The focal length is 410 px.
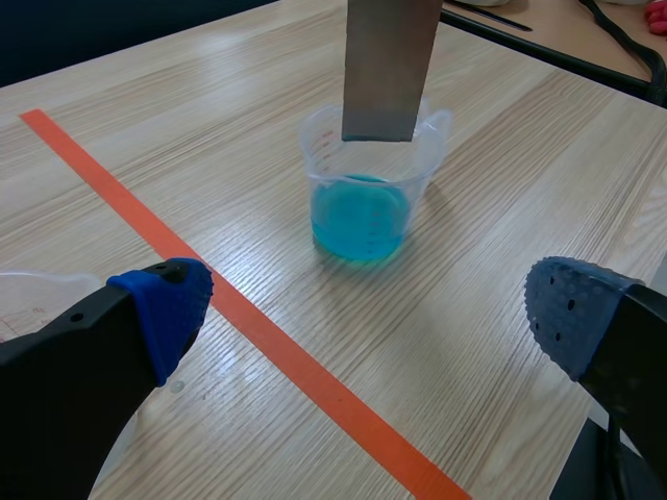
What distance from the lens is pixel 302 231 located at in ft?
1.067

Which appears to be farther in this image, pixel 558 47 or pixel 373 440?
pixel 558 47

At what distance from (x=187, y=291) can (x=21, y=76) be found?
534 millimetres

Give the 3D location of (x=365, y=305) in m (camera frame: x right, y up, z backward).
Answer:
(0.020, -0.033, -0.285)

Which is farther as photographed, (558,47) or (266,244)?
(558,47)

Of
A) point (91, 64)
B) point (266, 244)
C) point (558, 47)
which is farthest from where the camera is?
point (558, 47)

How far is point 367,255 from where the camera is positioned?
30.2cm

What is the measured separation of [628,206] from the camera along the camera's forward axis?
1.216 ft

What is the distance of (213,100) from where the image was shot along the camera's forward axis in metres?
0.438

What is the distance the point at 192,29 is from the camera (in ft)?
1.789

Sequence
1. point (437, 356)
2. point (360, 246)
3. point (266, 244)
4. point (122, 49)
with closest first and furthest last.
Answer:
point (437, 356)
point (360, 246)
point (266, 244)
point (122, 49)

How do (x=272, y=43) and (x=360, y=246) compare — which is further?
(x=272, y=43)

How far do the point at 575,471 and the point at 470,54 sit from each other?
51.2 centimetres

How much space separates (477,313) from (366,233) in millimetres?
96

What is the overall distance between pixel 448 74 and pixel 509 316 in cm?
35.0

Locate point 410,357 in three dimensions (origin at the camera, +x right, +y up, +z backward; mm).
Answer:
(47, -64, -262)

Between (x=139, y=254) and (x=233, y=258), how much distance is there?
0.229 ft

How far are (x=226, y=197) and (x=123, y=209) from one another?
0.082 meters

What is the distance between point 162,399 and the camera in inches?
9.26

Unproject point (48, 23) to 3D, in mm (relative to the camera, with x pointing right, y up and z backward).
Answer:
(-333, 272, -468)

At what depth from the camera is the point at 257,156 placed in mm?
382

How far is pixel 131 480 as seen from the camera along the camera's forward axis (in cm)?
20.8

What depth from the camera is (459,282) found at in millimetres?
303
